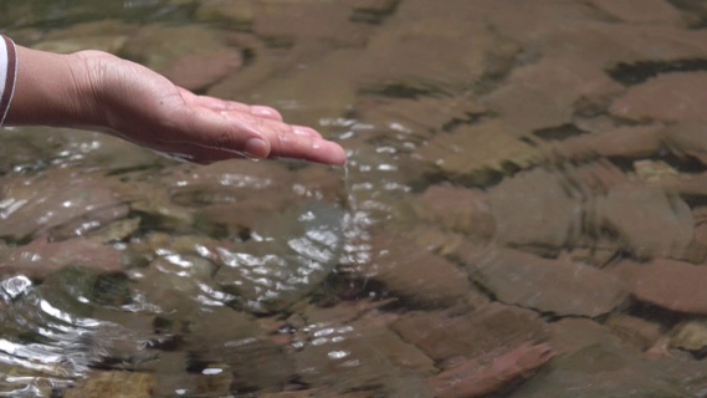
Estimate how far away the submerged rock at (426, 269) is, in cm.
199.0
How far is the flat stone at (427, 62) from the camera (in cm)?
222.0
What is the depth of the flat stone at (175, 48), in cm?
223.2
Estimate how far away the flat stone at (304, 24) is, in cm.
227.2
